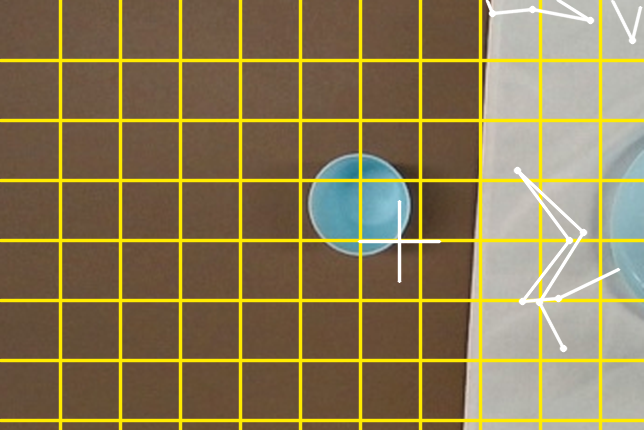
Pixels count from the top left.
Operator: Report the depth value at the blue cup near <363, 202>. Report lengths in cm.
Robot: ~61.8 cm.
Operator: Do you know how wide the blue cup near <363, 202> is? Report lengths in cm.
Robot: ~8.5 cm.
